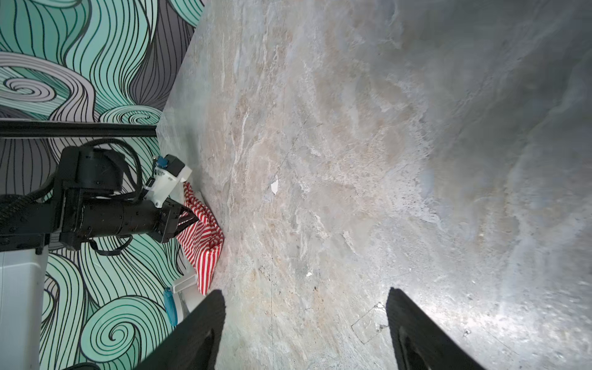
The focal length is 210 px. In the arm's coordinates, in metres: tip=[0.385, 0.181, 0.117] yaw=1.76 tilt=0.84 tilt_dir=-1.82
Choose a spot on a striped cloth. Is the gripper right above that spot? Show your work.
Striped cloth: at (200, 239)
Where the gripper would land: (397, 232)
Error right in the image ~ -0.400 m
Error up in the image ~ -0.117 m
Image right, in the arm's axes = (cos(yaw), sin(yaw)) = (cos(1.76), sin(1.76)) = (-0.188, 0.982)
Image up, in the arm's axes = (-sin(yaw), cos(yaw)) = (-0.982, -0.188)
Move = error right * image right + error up * image up = -0.400 * (-0.188, 0.982) + (-0.117) * (-0.982, -0.188) = (0.190, -0.371) m
Goal = tip + move = (0.385, 0.181) + (0.190, -0.371) = (0.575, -0.190) m
Length of the move = sqrt(0.190**2 + (-0.371)**2) = 0.417 m
Lined up (within 0.02 m)? 0.417 >= 0.02, so no
